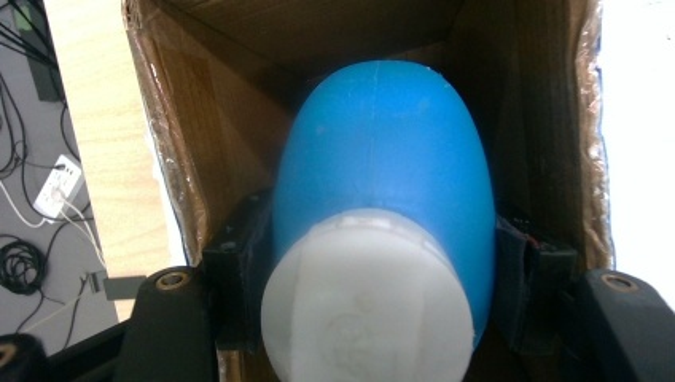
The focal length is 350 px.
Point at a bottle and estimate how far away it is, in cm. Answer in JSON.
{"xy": [378, 290], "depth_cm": 6.0}
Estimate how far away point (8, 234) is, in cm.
114.1
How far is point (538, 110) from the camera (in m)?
0.087
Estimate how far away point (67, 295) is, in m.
1.136
